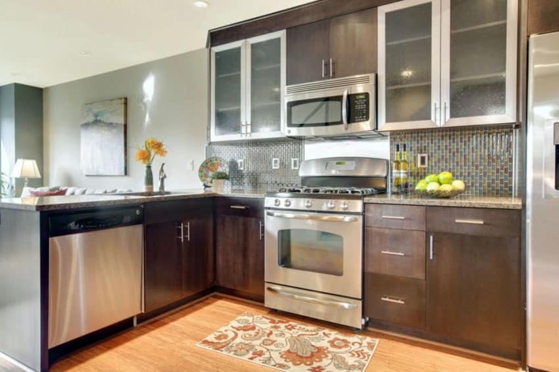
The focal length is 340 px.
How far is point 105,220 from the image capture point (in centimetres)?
205

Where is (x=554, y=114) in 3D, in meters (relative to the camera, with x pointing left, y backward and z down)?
(-1.35, -1.65, -0.35)

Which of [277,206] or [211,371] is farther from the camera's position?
[277,206]

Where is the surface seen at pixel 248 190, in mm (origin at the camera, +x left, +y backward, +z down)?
(283, -3107, 46)

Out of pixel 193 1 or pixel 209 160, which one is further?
pixel 209 160

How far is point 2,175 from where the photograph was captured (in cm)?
523

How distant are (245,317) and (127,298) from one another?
32.8 inches

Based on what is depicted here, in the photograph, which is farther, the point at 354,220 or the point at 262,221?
the point at 262,221

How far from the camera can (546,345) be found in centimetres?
170

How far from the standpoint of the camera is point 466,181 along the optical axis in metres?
2.41

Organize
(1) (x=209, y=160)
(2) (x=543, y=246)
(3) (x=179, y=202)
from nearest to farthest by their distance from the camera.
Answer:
(2) (x=543, y=246)
(3) (x=179, y=202)
(1) (x=209, y=160)

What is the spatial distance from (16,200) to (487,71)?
9.64 ft

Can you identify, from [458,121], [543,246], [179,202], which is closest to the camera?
[543,246]

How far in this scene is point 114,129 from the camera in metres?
4.48

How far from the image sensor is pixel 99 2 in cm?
272

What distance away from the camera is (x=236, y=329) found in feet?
7.48

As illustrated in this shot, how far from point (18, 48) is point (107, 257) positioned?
317 cm

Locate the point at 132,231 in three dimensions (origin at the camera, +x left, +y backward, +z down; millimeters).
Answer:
(974, -2227, 299)

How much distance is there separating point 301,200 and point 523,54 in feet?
5.01

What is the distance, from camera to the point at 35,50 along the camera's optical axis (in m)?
3.82

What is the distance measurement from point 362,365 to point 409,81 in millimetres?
1837

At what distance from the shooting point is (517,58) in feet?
6.60

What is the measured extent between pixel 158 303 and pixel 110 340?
0.38 metres
